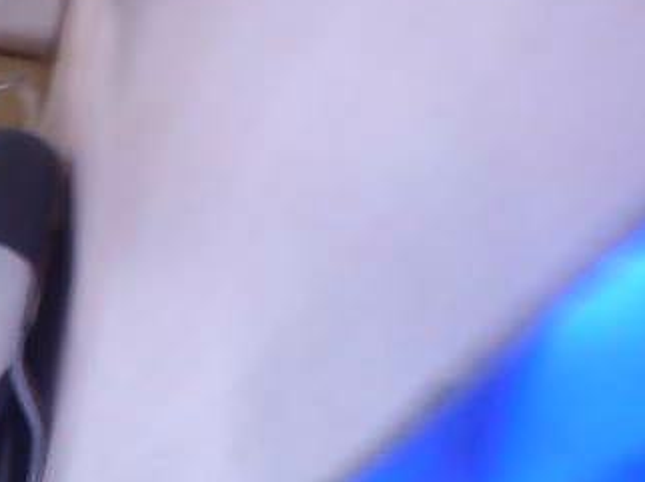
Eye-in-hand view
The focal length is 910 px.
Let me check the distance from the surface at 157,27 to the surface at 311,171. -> ~0.137 m
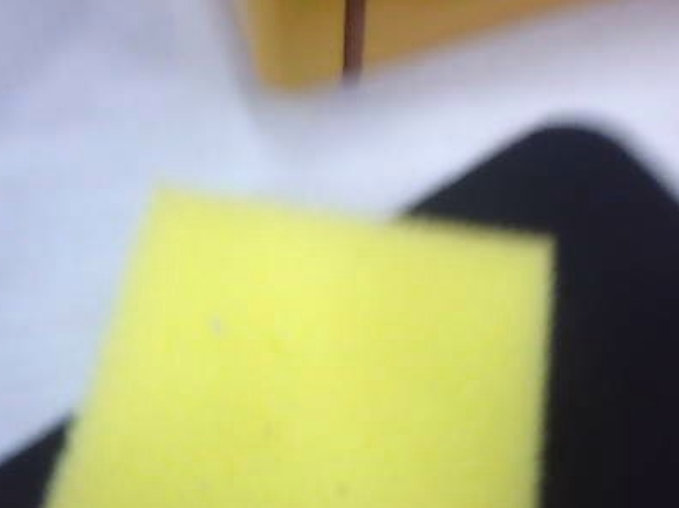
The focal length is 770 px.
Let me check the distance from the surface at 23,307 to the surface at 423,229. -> ~0.087 m
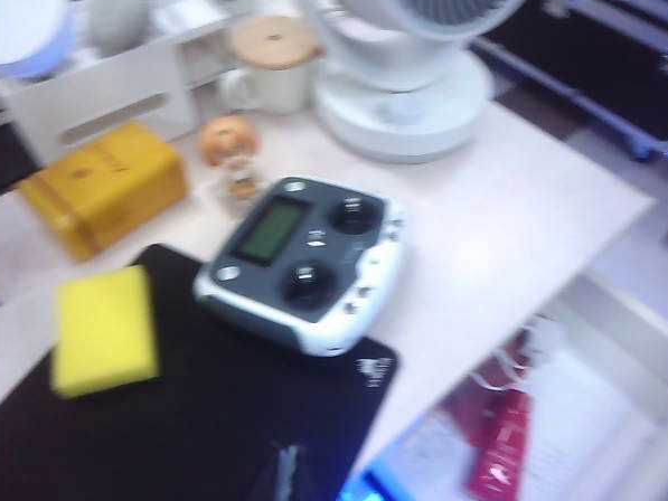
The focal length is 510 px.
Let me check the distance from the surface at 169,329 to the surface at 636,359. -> ~0.548 m
